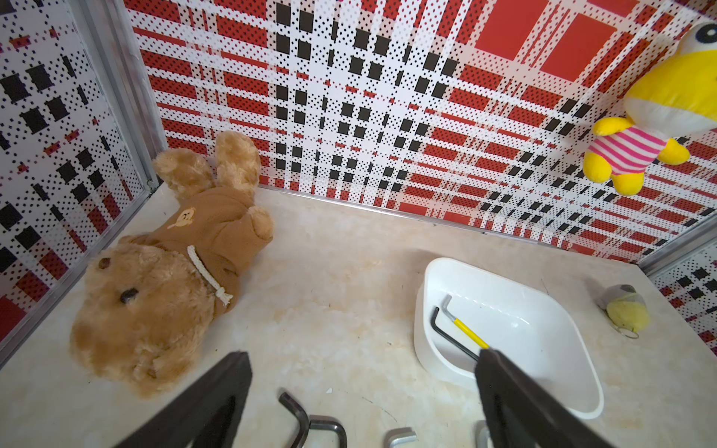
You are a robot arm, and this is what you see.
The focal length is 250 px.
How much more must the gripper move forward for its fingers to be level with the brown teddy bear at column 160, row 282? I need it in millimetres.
Roughly 131 millimetres.
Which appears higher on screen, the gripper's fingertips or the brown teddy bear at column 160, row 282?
The brown teddy bear at column 160, row 282.
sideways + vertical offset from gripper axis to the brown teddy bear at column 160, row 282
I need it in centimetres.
Left 19.6 centimetres; down 7.2 centimetres.
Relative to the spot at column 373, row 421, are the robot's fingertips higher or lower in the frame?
Higher.
